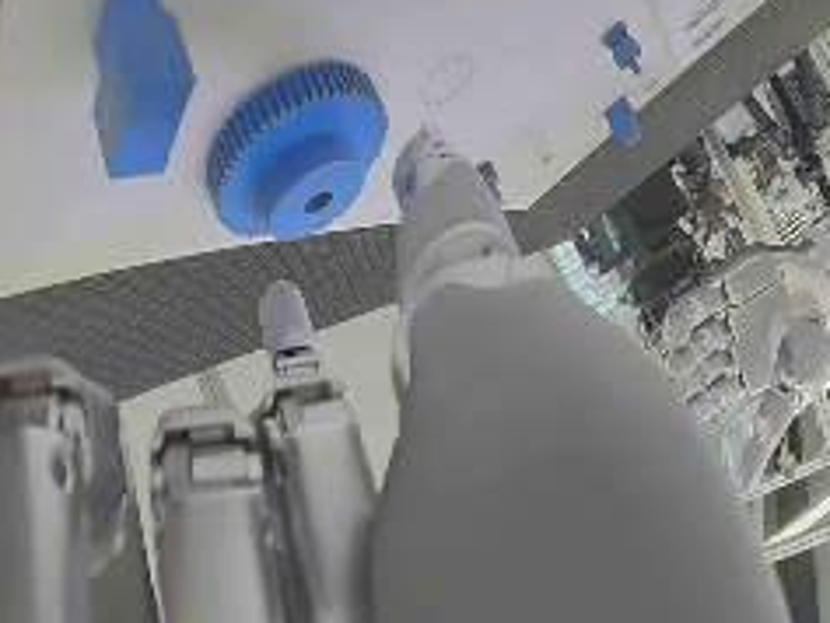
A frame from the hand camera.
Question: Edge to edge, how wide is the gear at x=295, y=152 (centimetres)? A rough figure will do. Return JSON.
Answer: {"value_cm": 6}

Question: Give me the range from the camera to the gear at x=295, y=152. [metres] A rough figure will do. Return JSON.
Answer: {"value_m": 0.13}

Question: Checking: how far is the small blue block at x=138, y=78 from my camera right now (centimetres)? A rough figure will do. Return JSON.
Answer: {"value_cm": 6}

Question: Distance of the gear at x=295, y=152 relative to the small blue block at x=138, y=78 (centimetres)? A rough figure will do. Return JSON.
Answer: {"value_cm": 6}

